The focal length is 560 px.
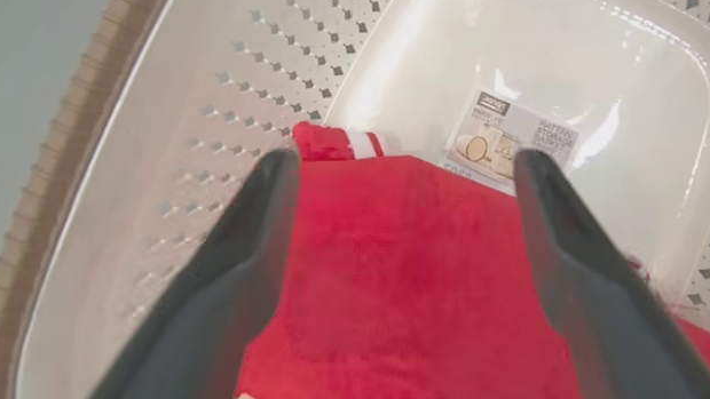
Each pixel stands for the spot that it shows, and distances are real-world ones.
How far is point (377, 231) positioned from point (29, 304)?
0.381ft

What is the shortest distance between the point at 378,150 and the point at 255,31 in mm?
87

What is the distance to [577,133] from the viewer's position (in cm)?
26.2

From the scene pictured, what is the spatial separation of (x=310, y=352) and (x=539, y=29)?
7.22 inches

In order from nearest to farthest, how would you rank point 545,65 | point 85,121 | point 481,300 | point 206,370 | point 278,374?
point 206,370 → point 85,121 → point 481,300 → point 278,374 → point 545,65

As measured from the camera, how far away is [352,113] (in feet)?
0.936

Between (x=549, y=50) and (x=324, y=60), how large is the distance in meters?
0.111

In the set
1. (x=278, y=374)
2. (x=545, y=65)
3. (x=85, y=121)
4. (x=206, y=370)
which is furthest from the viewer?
(x=545, y=65)

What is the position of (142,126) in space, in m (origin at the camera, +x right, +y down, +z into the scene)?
(-0.066, -0.023, 0.182)

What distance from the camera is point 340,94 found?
28.2 centimetres

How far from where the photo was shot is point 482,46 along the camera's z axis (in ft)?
0.887

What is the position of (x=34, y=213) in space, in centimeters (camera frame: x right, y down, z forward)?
(-8.7, 0.3, 16.5)

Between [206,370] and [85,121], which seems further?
[85,121]

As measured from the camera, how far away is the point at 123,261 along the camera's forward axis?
202mm

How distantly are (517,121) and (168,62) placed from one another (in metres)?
0.165

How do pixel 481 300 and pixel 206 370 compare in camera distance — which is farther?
pixel 481 300

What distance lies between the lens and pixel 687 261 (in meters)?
0.236

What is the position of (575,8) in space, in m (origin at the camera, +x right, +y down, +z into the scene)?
(0.109, -0.094, 0.258)

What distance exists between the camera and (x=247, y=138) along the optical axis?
23.8 centimetres

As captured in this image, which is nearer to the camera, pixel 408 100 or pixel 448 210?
pixel 448 210

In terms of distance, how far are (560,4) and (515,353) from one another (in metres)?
0.168

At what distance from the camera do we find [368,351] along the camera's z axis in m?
0.228

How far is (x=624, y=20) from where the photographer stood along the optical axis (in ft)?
0.828
